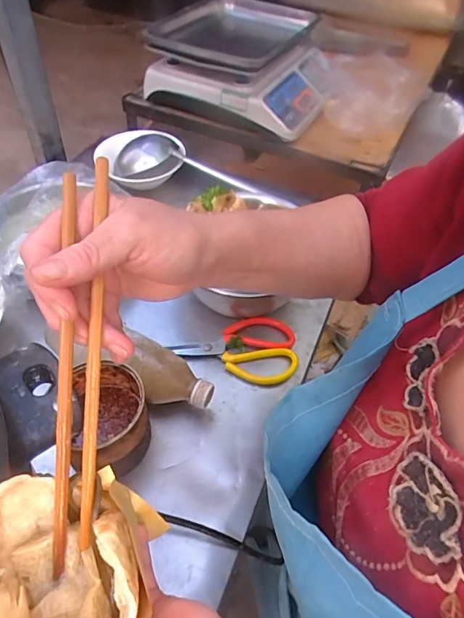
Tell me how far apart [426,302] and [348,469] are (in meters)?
0.113

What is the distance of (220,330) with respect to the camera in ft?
1.973

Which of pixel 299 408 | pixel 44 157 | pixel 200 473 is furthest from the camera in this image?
pixel 44 157

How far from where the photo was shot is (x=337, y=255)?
0.340 meters

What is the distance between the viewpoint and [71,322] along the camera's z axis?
8.75 inches

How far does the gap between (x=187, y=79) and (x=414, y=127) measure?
2.254ft

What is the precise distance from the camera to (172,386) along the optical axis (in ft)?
1.684

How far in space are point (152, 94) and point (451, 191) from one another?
784mm

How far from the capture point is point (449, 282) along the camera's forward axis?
9.18 inches

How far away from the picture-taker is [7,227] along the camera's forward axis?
62.0 centimetres

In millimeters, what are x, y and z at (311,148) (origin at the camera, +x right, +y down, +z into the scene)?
(148, -300, 801)

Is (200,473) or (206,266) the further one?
(200,473)

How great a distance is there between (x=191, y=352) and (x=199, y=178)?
1.255ft

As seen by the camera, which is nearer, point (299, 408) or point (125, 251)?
point (125, 251)

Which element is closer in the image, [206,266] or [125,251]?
[125,251]

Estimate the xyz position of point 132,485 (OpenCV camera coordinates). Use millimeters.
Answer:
(-108, 192, 472)

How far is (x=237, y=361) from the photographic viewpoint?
1.916 ft

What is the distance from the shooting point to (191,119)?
0.834 metres

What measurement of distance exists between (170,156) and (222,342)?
37.9cm

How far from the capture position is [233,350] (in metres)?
0.596

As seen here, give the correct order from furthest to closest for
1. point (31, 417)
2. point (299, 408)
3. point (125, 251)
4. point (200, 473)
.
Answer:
point (200, 473) > point (31, 417) > point (299, 408) > point (125, 251)

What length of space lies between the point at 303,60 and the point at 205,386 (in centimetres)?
74.6

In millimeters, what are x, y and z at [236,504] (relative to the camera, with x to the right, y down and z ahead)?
(5, 214, 472)
